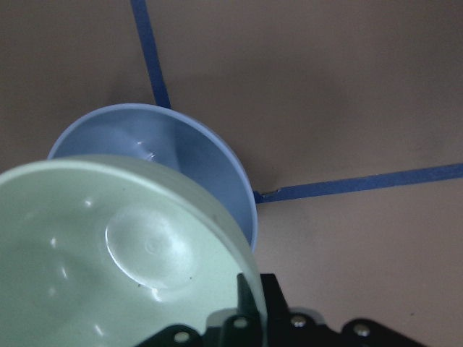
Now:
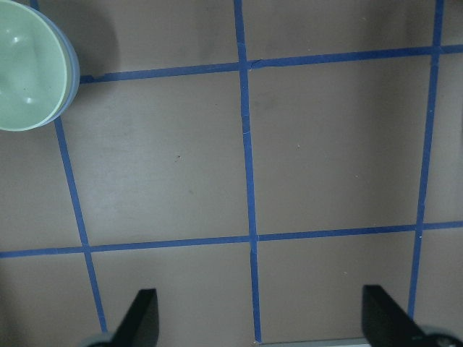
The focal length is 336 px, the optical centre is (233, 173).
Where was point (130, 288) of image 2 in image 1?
out of view
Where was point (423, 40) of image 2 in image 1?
out of view
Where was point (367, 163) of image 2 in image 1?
out of view
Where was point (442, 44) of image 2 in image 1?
out of view
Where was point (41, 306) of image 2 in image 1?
out of view
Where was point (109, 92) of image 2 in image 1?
[287, 215]
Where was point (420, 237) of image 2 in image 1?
out of view
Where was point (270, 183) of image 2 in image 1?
out of view
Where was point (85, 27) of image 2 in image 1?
[244, 112]
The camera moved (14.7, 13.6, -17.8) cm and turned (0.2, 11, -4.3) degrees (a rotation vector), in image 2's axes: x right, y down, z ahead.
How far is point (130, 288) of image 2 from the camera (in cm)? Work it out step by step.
Same point in image 1: out of view, so can't triangulate
Depth ≈ 51.3 cm
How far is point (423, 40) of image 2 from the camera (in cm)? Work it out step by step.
Same point in image 1: out of view, so can't triangulate
Depth ≈ 40.6 cm
